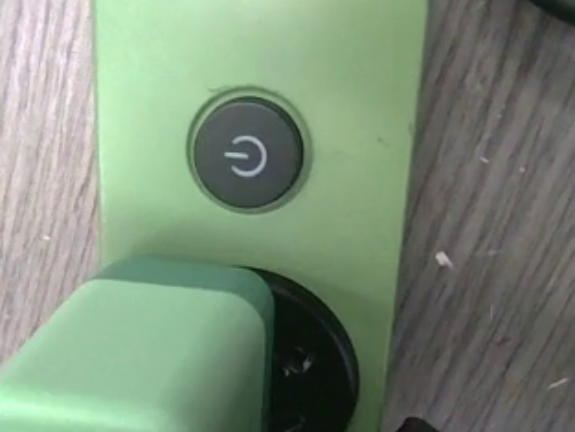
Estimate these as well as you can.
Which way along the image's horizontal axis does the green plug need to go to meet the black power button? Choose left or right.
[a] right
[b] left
a
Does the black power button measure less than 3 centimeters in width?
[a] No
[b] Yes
b
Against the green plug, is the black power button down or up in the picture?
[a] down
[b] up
b
